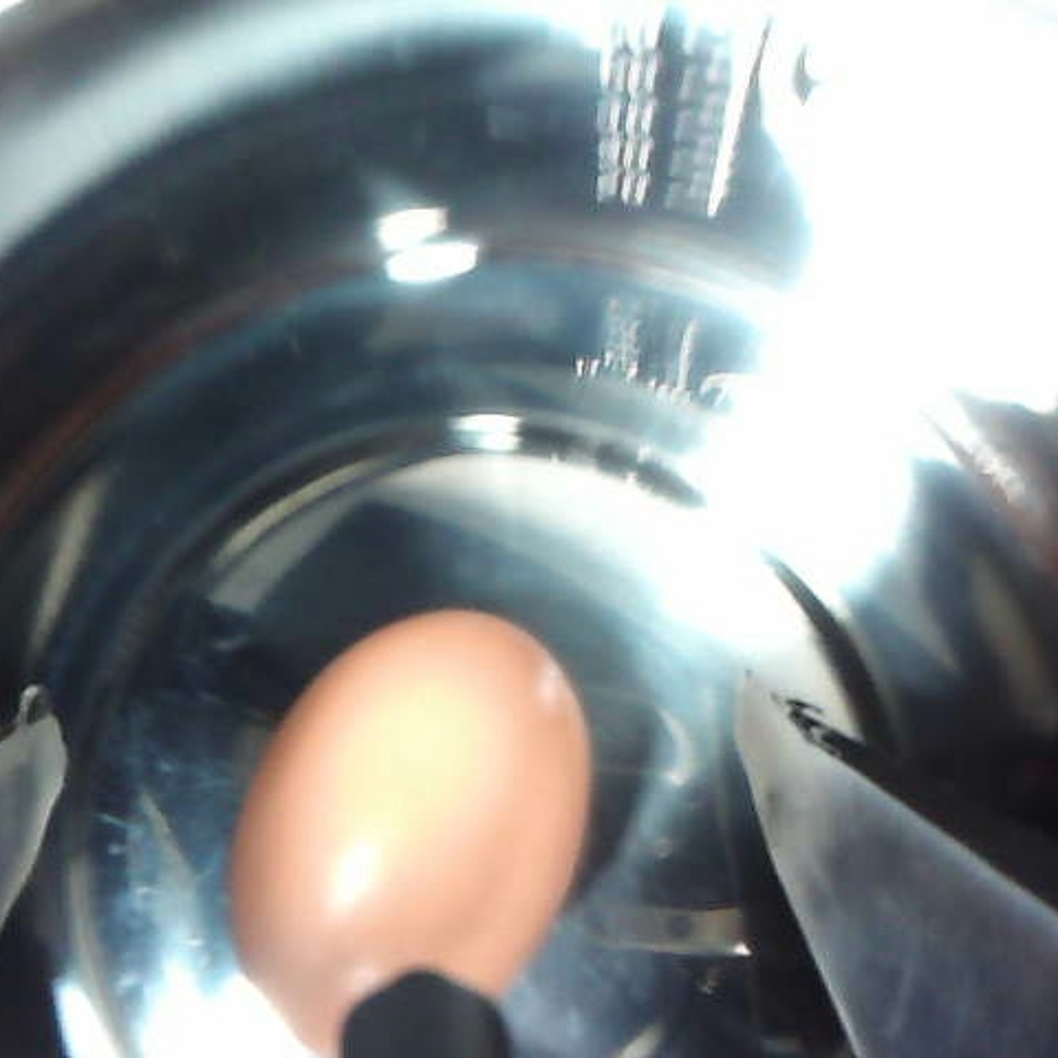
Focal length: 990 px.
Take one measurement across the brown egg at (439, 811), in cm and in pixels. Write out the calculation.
Actual size ≈ 4.9 cm
Edges: (231, 889), (591, 756)
Apparent size = √((591 − 231)² + (889 − 756)²) = 384 px
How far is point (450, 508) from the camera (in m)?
0.19
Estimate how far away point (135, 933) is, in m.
0.17
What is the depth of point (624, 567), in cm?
18.8
